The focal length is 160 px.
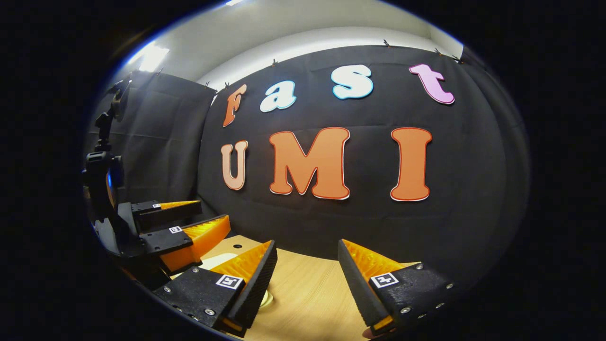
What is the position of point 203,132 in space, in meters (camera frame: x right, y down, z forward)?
(-0.822, -0.393, 0.987)

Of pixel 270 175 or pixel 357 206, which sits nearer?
pixel 357 206

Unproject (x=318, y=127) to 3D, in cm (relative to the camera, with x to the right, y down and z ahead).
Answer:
(5.2, -21.2, 57.3)

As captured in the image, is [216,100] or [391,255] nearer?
[391,255]

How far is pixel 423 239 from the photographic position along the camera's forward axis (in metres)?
0.411

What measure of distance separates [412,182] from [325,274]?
21.05 inches

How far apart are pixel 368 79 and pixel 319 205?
63.1cm

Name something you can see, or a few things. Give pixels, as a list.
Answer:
- bare wooden table (307, 298)

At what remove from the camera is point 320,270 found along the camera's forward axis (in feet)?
1.781

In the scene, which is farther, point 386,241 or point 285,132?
point 285,132

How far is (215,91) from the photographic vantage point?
1039mm

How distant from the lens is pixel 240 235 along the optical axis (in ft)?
2.758

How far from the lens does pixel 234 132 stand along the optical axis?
2.652 feet

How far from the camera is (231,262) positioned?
0.306 feet

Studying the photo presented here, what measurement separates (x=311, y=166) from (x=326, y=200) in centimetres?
15.5

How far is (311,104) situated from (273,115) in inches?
8.01

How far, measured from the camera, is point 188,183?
0.883 meters

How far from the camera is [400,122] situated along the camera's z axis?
1.422ft
